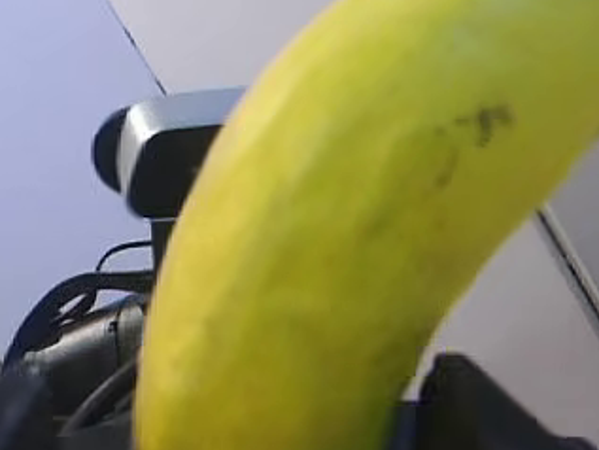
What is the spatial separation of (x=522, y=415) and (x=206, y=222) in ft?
0.13

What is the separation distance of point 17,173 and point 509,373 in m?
0.74

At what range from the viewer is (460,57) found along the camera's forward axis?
0.317 ft

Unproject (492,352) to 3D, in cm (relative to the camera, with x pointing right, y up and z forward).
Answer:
(25.8, -17.1, 127.9)

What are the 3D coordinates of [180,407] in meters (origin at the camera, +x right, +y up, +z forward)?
(-0.014, -0.021, 0.106)

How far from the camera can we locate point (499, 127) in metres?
0.10

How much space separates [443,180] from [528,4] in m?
0.02

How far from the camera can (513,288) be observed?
1.26 meters

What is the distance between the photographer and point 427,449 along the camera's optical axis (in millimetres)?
112

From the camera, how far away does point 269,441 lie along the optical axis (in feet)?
0.34

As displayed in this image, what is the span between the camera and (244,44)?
1.27m

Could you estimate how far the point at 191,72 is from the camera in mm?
1287

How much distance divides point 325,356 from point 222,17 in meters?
1.20

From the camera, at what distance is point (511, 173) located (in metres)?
0.10

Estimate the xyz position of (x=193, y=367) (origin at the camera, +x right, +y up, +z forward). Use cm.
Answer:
(-1.2, -1.6, 10.5)

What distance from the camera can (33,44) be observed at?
50.70 inches

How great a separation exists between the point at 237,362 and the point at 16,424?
0.080ft
